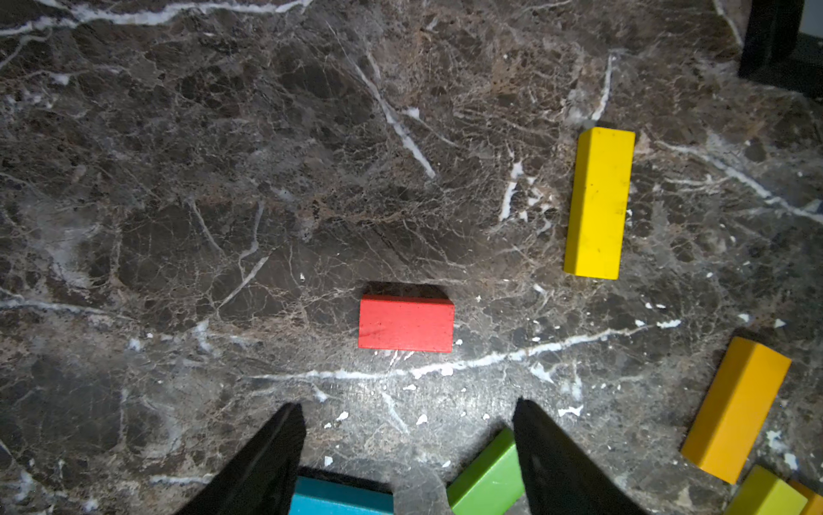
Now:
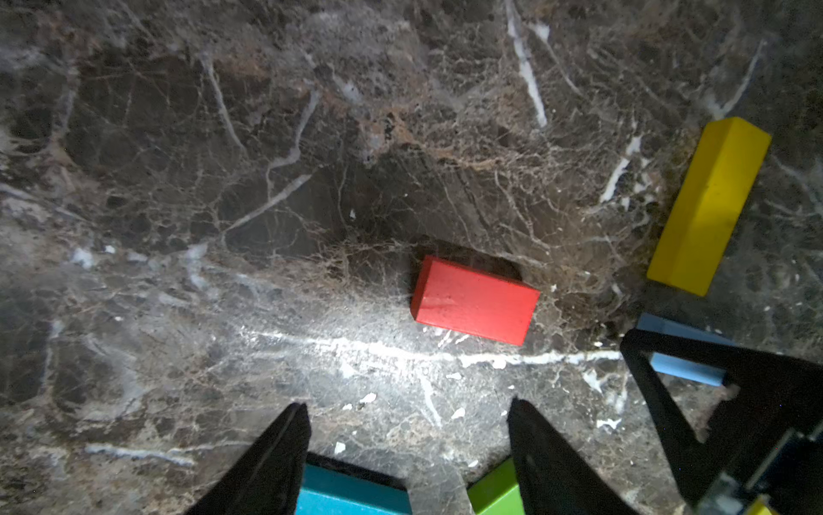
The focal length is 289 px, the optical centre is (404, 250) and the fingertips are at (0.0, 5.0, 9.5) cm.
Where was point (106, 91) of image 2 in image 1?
[137, 236]
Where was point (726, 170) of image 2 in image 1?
[598, 170]
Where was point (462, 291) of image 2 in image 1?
[389, 317]
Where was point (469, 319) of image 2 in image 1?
[400, 339]
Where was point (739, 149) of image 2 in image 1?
[606, 150]
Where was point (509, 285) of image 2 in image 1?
[426, 305]
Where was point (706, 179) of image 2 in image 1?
[584, 181]
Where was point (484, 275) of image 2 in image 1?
[404, 301]
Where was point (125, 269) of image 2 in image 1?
[160, 347]
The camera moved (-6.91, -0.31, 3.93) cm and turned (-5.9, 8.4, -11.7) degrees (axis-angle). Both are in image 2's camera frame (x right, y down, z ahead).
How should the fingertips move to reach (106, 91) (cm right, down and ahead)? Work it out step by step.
In image 1: (137, 236)
Lens distortion: small
Without the rotation = (137, 236) rotated by (5.9, -8.4, 11.7) degrees = (52, 131)
Parallax in x = 52 - 106 = -54 px
Pixels from centre = 52 - 404 = -352 px
Depth = (focal length * move right - pixels from centre * move ahead) / parallax = (289 * (-6.91) - (-352) * 3.93) / (-54) = (-1996.99 - (-1383.36)) / (-54) = -613.63 / (-54) = 11.4 cm
Right of the camera ~ -11.8 cm
Down from the camera ~ -5.8 cm
Offset = (right, down, depth) - fingertips = (-11.8, -5.8, 11.4) - (0.0, 5.0, 9.5) = (-11.8, -10.8, 1.9) cm
Would closing now pinch that exact spot? no
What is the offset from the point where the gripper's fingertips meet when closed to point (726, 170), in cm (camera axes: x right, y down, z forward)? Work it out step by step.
In image 1: (598, 170)
Lens distortion: small
Without the rotation = (598, 170) rotated by (5.9, -8.4, 11.7) degrees = (560, 181)
Parallax in x = 560 - 726 = -166 px
Pixels from centre = 560 - 404 = 156 px
Depth = (focal length * move right - pixels from centre * move ahead) / parallax = (289 * (-6.91) - 156 * 3.93) / (-166) = (-1996.99 - 613.08) / (-166) = -2610.07 / (-166) = 15.7 cm
Right of the camera ~ 17.6 cm
Down from the camera ~ -4.1 cm
Offset = (right, down, depth) - fingertips = (17.6, -4.1, 15.7) - (0.0, 5.0, 9.5) = (17.6, -9.1, 6.2) cm
Would closing now pinch that exact spot? no
